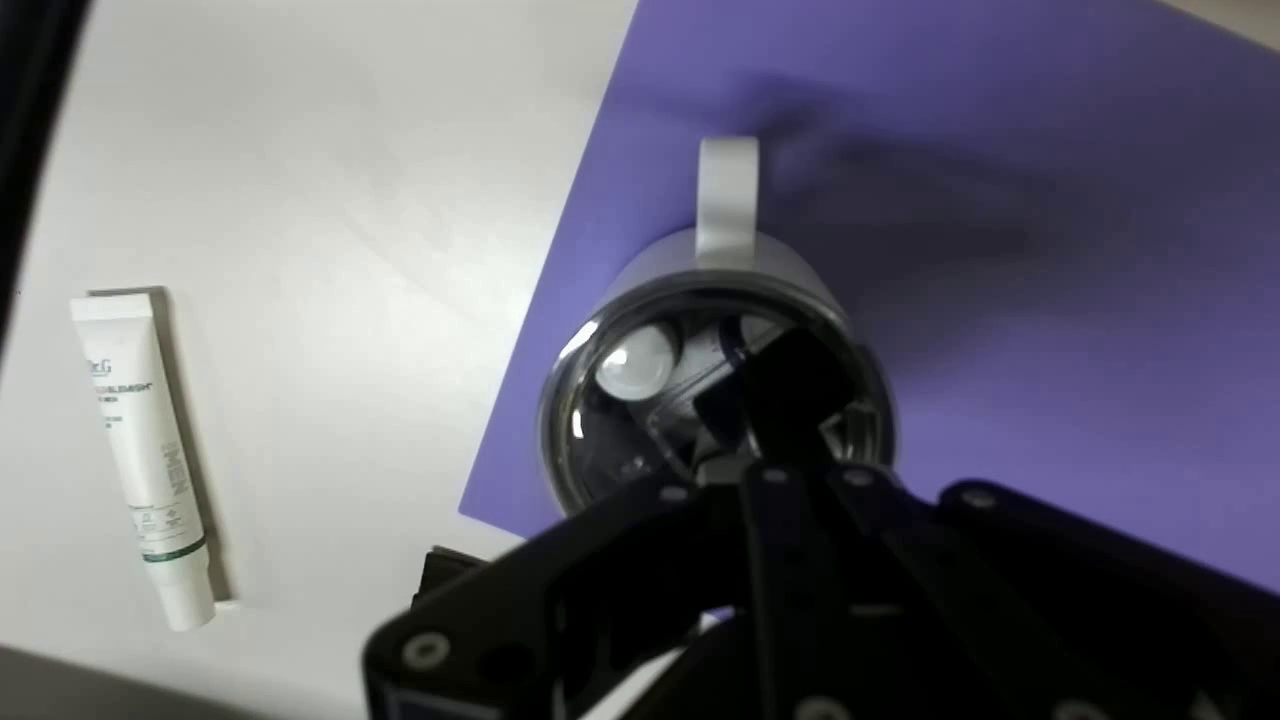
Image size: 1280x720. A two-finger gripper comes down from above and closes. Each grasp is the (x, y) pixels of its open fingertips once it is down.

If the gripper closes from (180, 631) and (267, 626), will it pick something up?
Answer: No

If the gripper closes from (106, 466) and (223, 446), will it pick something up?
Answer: Yes

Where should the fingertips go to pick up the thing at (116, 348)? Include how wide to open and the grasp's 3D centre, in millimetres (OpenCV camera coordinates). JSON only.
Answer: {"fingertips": [[83, 431], [243, 493]], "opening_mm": 70, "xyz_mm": [-199, 41, 304]}

